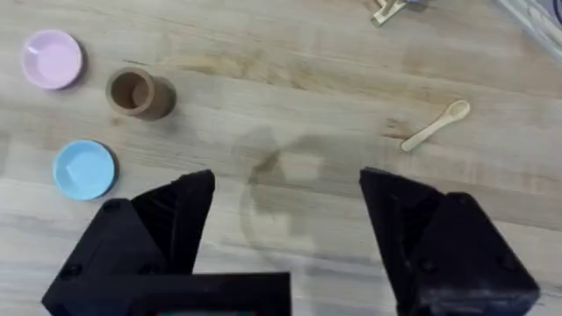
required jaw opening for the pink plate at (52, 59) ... 8.3 cm
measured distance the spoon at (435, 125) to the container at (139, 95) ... 40.2 cm
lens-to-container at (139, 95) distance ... 42.2 cm
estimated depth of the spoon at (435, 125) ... 44.3 cm
